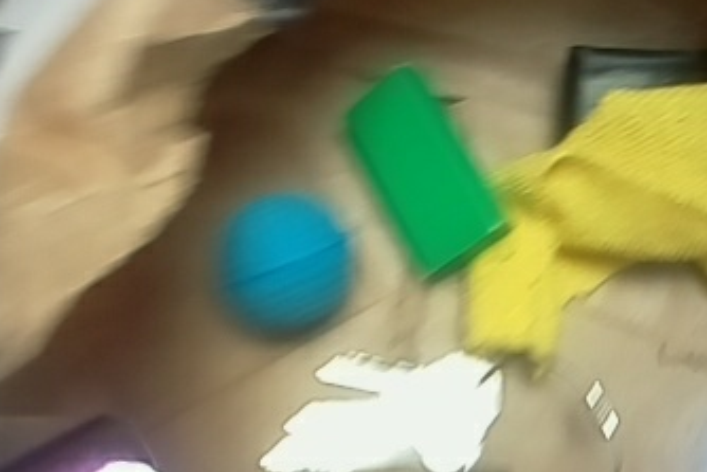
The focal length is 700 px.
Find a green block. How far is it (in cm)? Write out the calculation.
Position in the image: (443, 208)
Endpoints: (379, 196), (464, 148)
Apparent size = √((464 - 379)² + (196 - 148)²) = 98 px
Real size ≈ 3.0 cm
Depth = focal length × real size / apparent size = 700 × 3.0 / 98 = 21.4 cm
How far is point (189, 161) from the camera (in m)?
0.143
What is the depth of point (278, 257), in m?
0.206
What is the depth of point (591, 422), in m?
0.211
